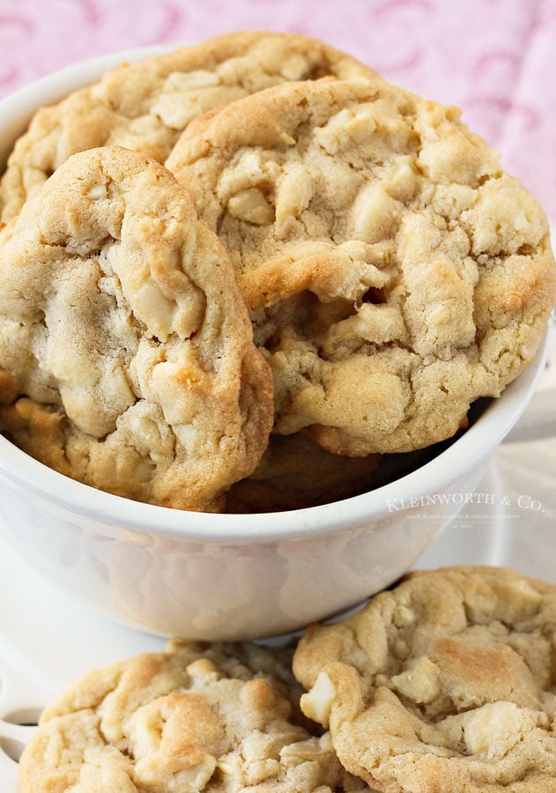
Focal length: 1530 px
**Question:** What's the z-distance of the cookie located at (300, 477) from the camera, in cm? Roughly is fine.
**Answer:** 35

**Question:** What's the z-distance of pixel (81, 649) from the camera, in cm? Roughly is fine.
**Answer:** 38

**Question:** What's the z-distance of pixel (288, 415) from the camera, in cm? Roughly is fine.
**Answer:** 33

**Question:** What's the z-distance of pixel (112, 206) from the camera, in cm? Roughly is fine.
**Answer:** 31

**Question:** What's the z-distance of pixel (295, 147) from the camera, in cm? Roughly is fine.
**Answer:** 34

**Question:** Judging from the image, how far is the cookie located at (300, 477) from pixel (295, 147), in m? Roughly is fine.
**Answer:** 0.07

